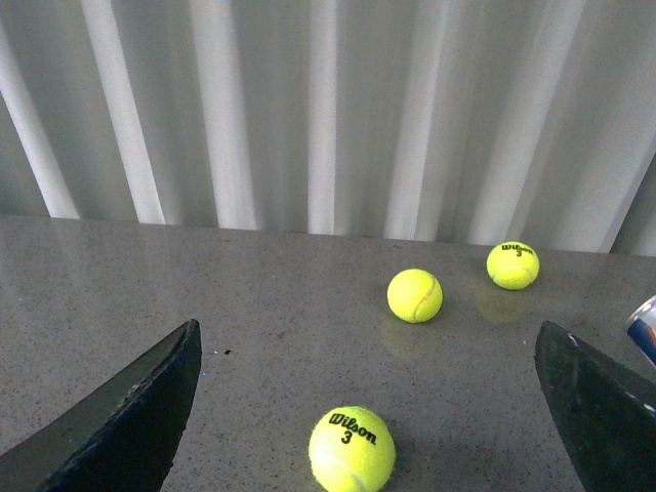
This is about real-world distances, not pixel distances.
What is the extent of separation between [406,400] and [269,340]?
16.7cm

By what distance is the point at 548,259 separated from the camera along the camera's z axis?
65.5cm

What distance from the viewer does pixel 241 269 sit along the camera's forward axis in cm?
60.0

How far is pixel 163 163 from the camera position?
642 mm

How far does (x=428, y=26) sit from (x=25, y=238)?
691 mm

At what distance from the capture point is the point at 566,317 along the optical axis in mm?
528

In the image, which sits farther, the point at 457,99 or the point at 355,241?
the point at 355,241

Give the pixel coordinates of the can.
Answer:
(646, 328)

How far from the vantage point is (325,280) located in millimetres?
583

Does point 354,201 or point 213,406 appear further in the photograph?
point 354,201

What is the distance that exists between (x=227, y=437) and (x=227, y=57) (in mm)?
469

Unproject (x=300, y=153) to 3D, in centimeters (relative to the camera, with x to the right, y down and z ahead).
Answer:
(-4.1, -15.3, 63.2)

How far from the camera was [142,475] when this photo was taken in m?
0.075

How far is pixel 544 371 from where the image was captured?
96 mm

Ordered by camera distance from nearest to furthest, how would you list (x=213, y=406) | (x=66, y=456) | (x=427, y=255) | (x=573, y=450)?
(x=66, y=456), (x=573, y=450), (x=213, y=406), (x=427, y=255)

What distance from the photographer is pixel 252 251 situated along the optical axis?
2.116 feet

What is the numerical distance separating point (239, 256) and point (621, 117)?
1.919 ft

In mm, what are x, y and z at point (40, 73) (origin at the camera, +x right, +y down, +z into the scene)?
(-416, -259, 587)
